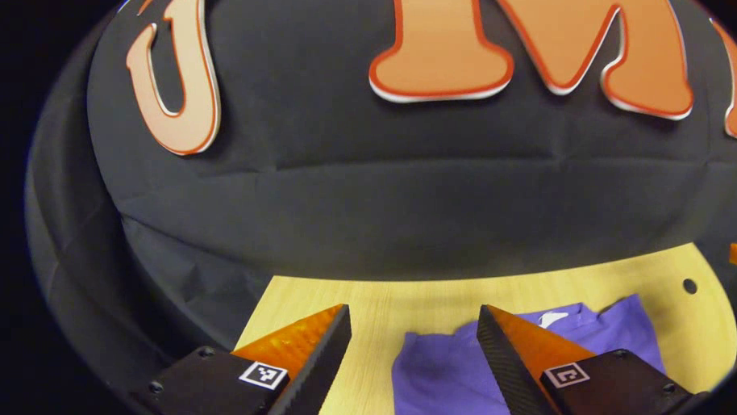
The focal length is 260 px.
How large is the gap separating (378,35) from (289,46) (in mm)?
88

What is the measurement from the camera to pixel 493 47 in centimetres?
19.0

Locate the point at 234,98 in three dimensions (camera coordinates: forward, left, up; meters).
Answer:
(0.247, 0.162, 0.142)

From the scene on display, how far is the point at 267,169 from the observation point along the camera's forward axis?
0.342 metres

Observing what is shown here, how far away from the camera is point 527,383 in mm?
61

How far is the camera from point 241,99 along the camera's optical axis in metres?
0.251

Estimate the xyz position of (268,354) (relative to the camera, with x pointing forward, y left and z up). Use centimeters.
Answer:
(8.7, 4.5, -6.9)

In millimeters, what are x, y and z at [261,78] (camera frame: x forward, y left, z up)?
(230, 121, 155)

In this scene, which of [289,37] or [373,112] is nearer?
[289,37]

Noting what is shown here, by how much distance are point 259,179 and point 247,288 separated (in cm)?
30.5

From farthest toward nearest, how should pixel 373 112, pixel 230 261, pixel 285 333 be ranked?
pixel 230 261
pixel 373 112
pixel 285 333

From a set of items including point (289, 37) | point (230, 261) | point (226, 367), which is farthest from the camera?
point (230, 261)

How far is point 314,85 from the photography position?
0.818ft

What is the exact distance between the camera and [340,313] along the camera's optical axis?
0.449ft

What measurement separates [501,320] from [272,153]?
0.328 meters

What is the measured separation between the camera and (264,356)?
3.32 inches

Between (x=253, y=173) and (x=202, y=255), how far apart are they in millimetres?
304

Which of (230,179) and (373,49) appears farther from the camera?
(230,179)

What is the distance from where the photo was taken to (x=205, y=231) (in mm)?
423

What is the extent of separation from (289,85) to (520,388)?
1.081 ft

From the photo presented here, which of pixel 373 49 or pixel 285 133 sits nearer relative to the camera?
pixel 373 49

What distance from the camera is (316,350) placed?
0.097 m

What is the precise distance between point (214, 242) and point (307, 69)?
0.411 meters
